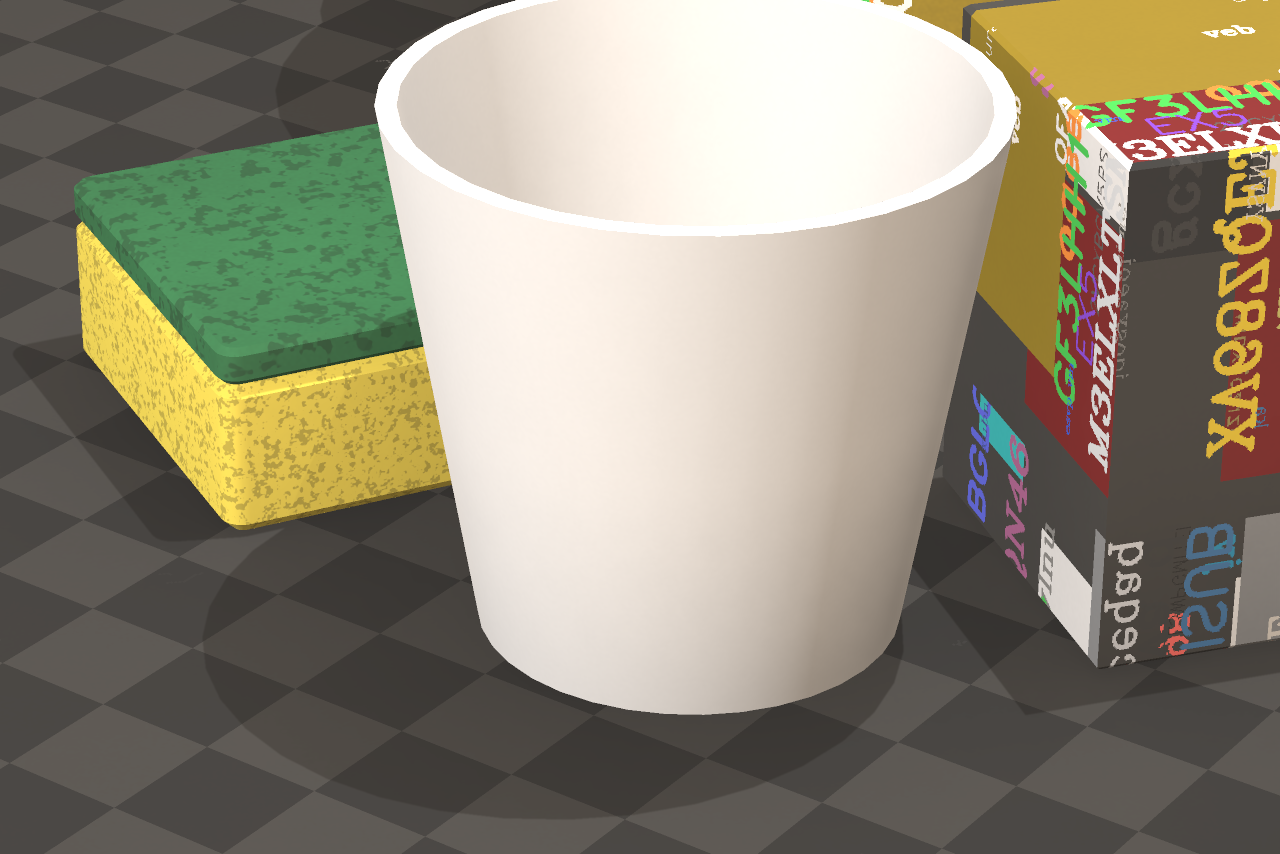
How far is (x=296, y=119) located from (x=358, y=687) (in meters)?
0.20

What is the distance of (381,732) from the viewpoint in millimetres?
594

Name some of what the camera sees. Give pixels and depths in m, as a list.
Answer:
- cup [693,372]: 0.563 m

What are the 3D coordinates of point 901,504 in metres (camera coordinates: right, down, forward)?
(0.036, 0.011, 0.595)

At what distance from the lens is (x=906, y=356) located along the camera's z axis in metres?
0.58

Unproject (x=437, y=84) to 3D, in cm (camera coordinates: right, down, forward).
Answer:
(-2.8, -4.8, 60.6)

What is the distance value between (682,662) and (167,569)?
0.283ft

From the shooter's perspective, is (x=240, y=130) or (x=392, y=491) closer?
(x=392, y=491)

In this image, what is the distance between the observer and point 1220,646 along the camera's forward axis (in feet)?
2.01

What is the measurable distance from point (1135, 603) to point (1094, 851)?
0.05m

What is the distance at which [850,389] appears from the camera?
572mm

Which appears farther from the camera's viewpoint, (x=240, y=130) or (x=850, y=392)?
(x=240, y=130)

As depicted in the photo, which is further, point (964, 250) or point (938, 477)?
point (938, 477)

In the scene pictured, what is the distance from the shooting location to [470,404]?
585 millimetres

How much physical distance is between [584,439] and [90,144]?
0.22 metres

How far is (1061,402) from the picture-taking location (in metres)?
0.61

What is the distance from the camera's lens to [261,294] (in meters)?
0.65

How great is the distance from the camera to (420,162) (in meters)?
0.57
